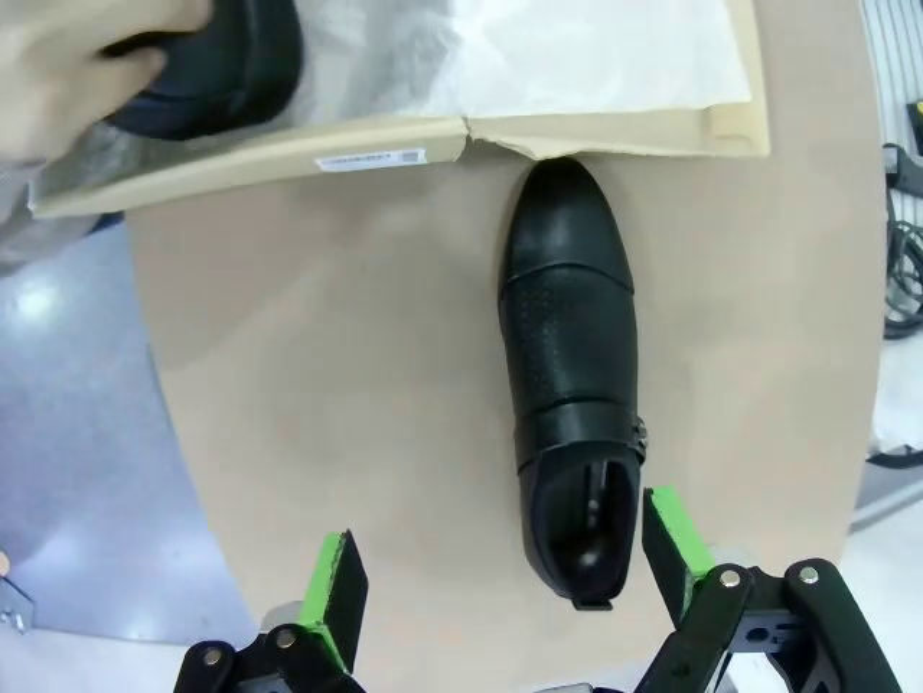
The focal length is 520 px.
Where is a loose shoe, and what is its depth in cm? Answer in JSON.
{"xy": [568, 348], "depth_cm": 28.9}
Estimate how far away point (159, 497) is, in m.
1.295
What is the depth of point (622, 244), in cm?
32.7
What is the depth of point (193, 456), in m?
0.344
